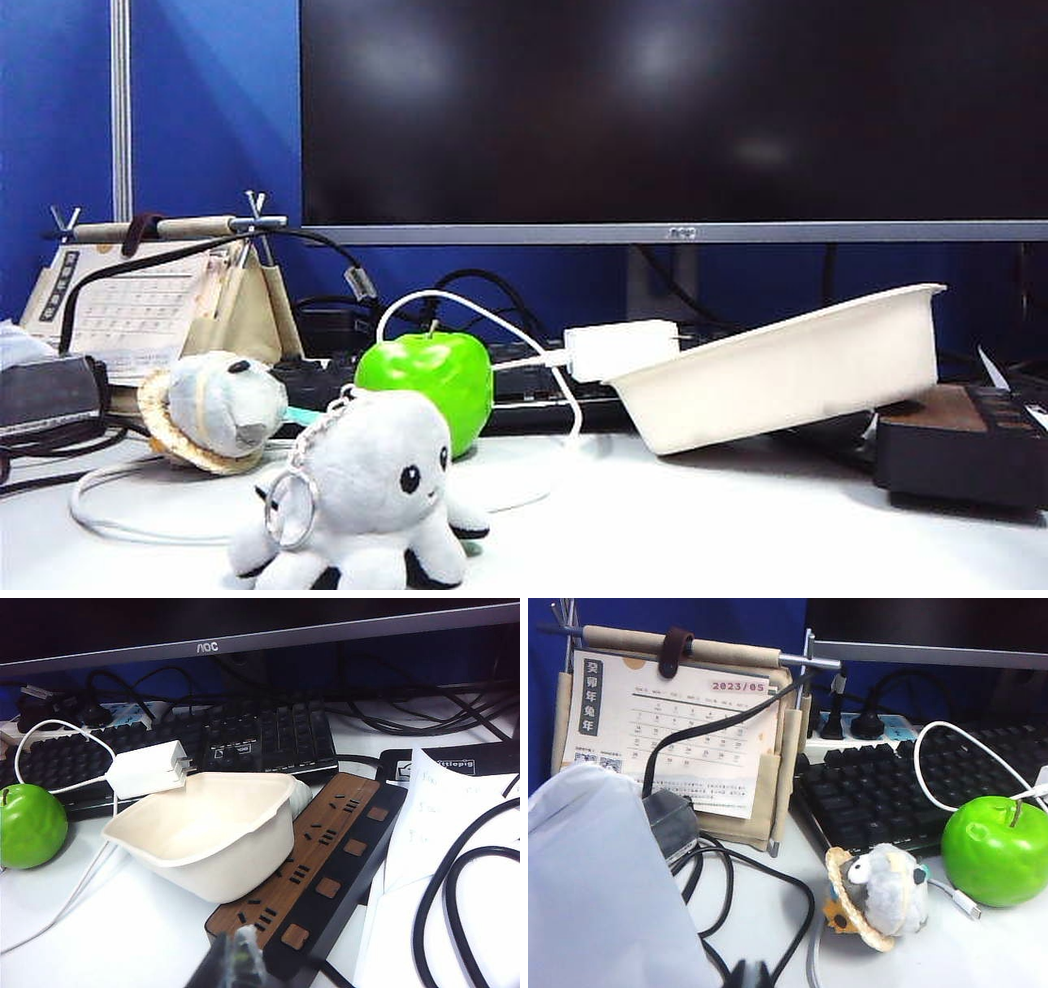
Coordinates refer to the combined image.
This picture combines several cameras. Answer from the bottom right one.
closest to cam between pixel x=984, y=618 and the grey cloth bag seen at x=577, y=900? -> The grey cloth bag seen at x=577, y=900
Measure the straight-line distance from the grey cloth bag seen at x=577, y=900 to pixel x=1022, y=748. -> 45 centimetres
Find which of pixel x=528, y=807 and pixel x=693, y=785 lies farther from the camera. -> Pixel x=693, y=785
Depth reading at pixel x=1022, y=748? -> 47 centimetres
